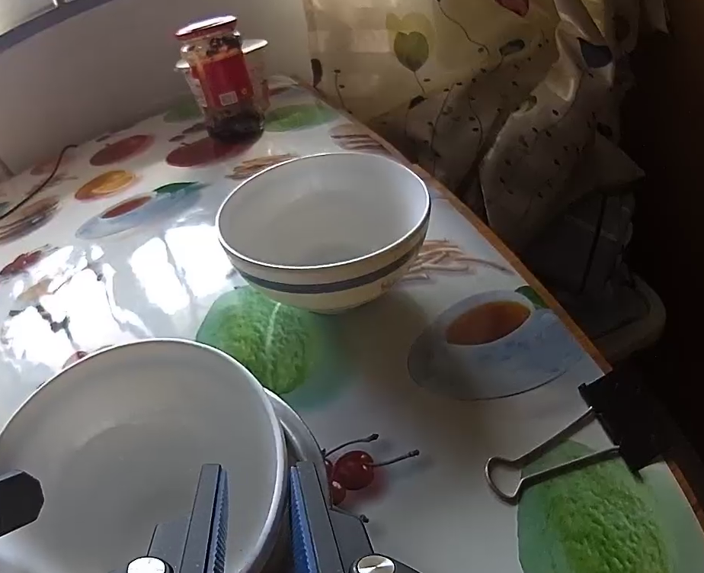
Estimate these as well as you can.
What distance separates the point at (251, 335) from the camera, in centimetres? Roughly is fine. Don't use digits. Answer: Twenty-six centimetres.
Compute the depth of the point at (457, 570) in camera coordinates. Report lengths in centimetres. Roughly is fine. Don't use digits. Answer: Fifteen centimetres.
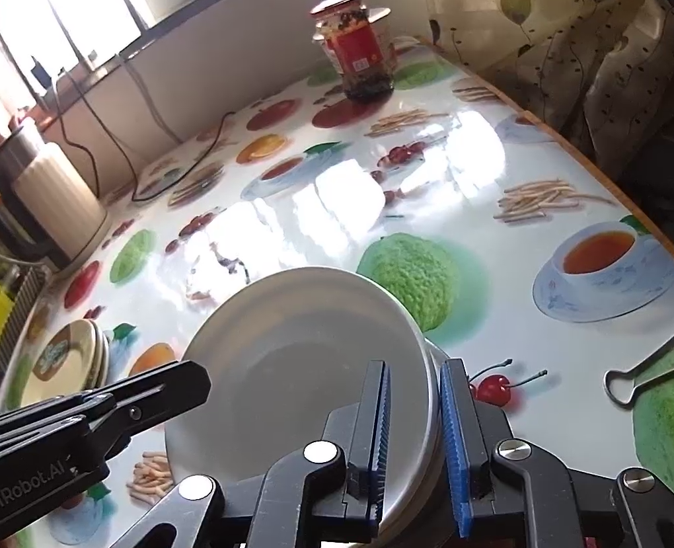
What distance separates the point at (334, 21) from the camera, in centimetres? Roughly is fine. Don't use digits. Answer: Forty centimetres.
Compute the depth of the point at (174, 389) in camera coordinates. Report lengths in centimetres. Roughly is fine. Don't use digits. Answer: Fourteen centimetres.
